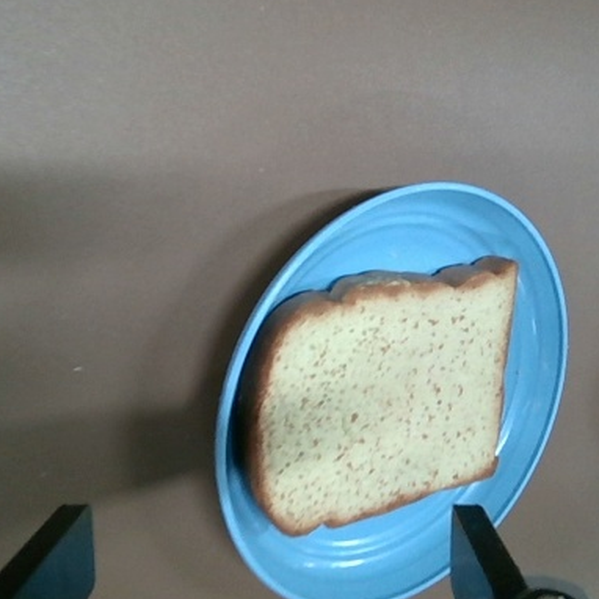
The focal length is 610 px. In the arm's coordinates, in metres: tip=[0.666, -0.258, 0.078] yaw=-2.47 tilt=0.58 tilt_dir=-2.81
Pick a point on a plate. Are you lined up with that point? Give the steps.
Plate: pixel (367, 563)
Spot straight below the gripper: (169, 400)
Offset right in the image ≈ 0.084 m
Offset up in the image ≈ -0.102 m
Image right, in the arm's axes = (cos(yaw), sin(yaw)) = (cos(-2.47), sin(-2.47)) = (-0.783, -0.622)
Image up, in the arm's axes = (-sin(yaw), cos(yaw)) = (0.622, -0.783)
Move = offset right × image right + offset up × image up = 0.084 × (-0.783, -0.622) + (-0.102) × (0.622, -0.783) = (-0.129, 0.028) m
Goal = tip + move = (0.666, -0.258) + (-0.129, 0.028) = (0.537, -0.230) m
Length of the move = √((-0.129)² + 0.028²) = 0.132 m
Lined up (within 0.02 m)? 0.132 ≥ 0.02, so no
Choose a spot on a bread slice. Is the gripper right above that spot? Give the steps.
Bread slice: pixel (372, 391)
Spot straight below the gripper: (169, 400)
Offset right in the image ≈ 0.080 m
Offset up in the image ≈ -0.009 m
Image right, in the arm's axes = (cos(yaw), sin(yaw)) = (cos(-2.47), sin(-2.47)) = (-0.783, -0.622)
Image up, in the arm's axes = (-sin(yaw), cos(yaw)) = (0.622, -0.783)
Move = offset right × image right + offset up × image up = 0.080 × (-0.783, -0.622) + (-0.009) × (0.622, -0.783) = (-0.068, -0.043) m
Goal = tip + move = (0.666, -0.258) + (-0.068, -0.043) = (0.598, -0.301) m
Length of the move = √((-0.068)² + (-0.043)²) = 0.080 m
Lined up (within 0.02 m)? 0.080 ≥ 0.02, so no
